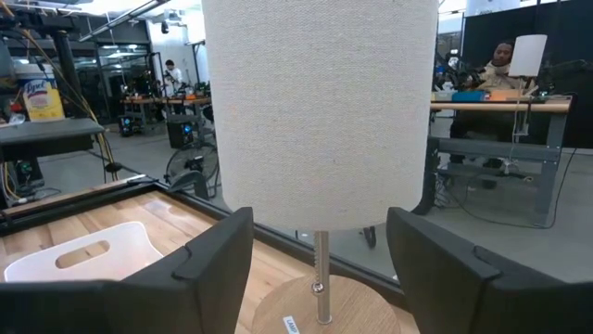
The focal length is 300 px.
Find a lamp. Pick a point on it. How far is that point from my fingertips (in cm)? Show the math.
Where the fingertips would meet: pixel (325, 219), depth ≈ 10.9 cm
Lamp: pixel (320, 63), depth ≈ 17.1 cm
Ahead = object depth - fingertip depth = 17.1 - 10.9 = 6.2 cm
Right of the fingertips ≈ 0.3 cm
Down from the fingertips ≈ -7.8 cm
Distance = sqrt(ahead^2 + right^2 + down^2) = sqrt(6.2^2 + 0.3^2 + (-7.8)^2) = 10.0 cm
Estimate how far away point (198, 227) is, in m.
0.540
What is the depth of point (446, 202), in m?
2.260
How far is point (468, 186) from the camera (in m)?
2.500
